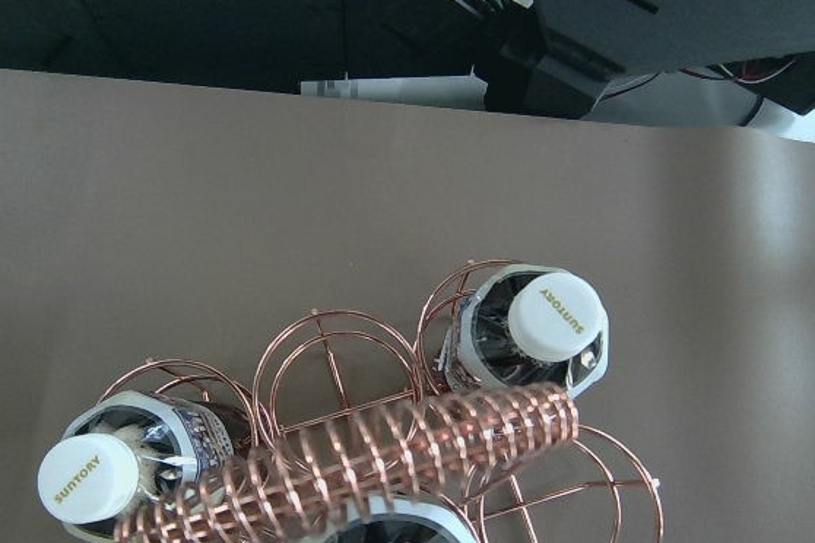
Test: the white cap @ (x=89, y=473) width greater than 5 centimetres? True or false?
False
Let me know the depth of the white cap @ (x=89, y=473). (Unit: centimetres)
22.8 centimetres
